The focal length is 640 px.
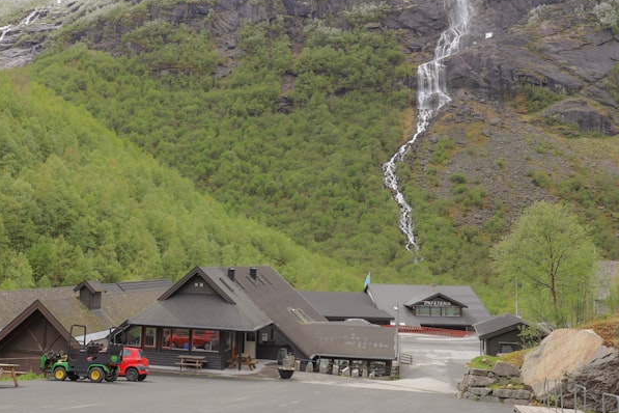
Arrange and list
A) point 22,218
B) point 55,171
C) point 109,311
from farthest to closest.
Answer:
point 55,171 > point 22,218 > point 109,311

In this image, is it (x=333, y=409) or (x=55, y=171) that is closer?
(x=333, y=409)

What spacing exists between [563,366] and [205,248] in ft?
159

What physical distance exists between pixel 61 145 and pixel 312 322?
138 feet

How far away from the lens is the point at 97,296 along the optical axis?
41.6 metres

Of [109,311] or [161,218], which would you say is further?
[161,218]

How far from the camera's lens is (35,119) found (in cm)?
7446

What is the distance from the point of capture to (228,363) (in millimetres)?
41517

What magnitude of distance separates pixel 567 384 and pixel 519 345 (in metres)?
29.5

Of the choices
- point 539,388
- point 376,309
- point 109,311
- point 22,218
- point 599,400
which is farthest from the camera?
point 376,309

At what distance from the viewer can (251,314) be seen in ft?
143

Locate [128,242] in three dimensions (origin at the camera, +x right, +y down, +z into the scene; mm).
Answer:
(-18151, 3574, 62701)

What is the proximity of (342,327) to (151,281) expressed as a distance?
57.9 feet

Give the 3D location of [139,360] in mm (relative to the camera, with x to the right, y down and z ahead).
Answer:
(-7995, 7182, 29868)

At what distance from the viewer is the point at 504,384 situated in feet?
115

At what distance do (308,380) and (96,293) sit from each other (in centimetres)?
1457

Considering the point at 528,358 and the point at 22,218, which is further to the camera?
the point at 22,218

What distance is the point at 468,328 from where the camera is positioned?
82.2m

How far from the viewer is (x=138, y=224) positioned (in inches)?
2575

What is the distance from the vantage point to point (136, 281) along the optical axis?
5550cm

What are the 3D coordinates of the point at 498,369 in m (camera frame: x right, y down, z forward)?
(9.98, 8.67, 36.12)

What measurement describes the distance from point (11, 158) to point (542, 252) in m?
50.3

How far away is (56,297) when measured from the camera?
39.1 meters
